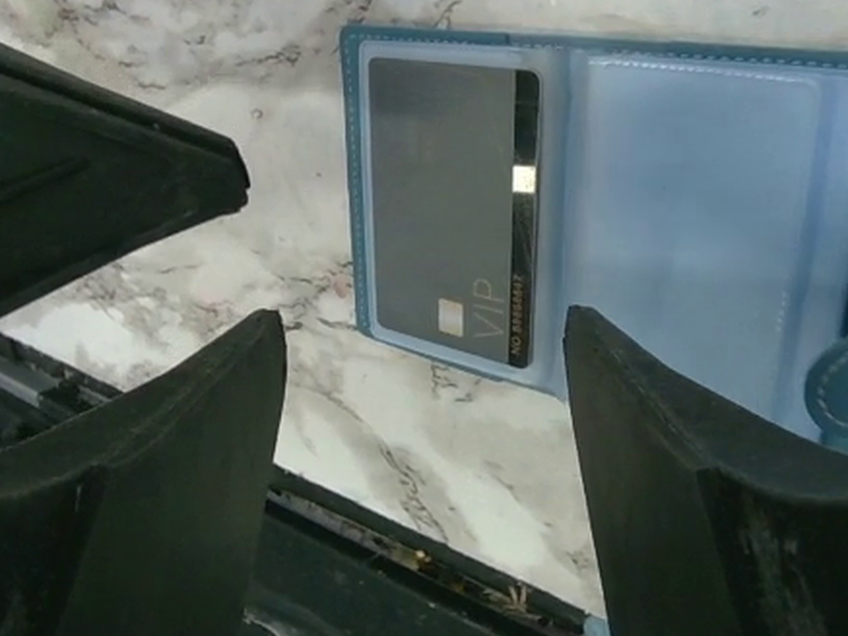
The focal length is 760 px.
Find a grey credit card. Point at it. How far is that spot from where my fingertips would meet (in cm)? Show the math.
Where the fingertips would meet: at (422, 326), depth: about 14.9 cm
Grey credit card: at (455, 128), depth: about 20.9 cm
Forward = object depth - fingertip depth = 20.9 - 14.9 = 6.0 cm
Right of the fingertips: about 0.7 cm
Down from the fingertips: about -4.6 cm
Distance = sqrt(forward^2 + right^2 + down^2) = sqrt(6.0^2 + 0.7^2 + (-4.6)^2) = 7.6 cm
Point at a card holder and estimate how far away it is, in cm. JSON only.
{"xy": [670, 142], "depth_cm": 17.7}
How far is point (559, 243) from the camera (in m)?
0.201
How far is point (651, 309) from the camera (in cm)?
19.1
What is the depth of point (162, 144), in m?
0.172
